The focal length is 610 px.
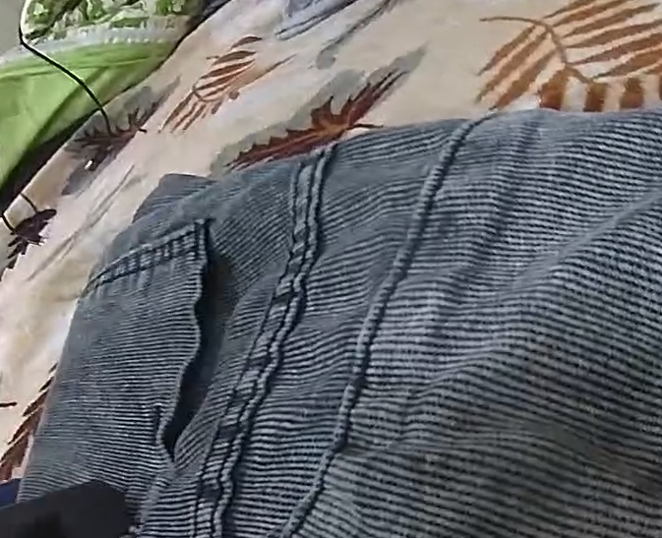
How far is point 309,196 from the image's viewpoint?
0.15 metres

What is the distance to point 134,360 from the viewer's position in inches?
6.63

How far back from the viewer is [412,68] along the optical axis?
328mm

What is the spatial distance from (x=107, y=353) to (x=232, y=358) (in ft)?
0.21

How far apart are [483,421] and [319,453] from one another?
0.03 meters

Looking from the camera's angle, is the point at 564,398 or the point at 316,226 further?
the point at 316,226

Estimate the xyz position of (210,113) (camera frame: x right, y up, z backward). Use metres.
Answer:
(-0.099, 0.133, -0.491)

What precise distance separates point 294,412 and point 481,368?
3.8 cm

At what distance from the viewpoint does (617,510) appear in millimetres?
71

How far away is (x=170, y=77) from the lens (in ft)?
2.17

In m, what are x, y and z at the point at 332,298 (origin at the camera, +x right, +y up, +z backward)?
(0.000, -0.006, -0.125)

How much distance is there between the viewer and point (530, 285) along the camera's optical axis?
96 millimetres

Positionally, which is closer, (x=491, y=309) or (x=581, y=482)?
(x=581, y=482)

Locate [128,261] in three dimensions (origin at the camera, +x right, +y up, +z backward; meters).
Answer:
(-0.068, 0.005, -0.199)

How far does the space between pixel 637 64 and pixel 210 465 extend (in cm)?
22.2

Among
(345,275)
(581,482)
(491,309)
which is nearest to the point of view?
(581,482)

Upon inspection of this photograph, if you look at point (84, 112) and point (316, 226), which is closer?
point (316, 226)

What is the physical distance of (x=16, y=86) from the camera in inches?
25.63

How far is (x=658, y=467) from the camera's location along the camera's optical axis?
7.2 cm

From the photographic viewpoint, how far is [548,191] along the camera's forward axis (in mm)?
107

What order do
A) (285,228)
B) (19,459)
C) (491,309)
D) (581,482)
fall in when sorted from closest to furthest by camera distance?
1. (581,482)
2. (491,309)
3. (285,228)
4. (19,459)

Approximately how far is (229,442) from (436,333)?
0.05 m

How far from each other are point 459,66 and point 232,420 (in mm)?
241
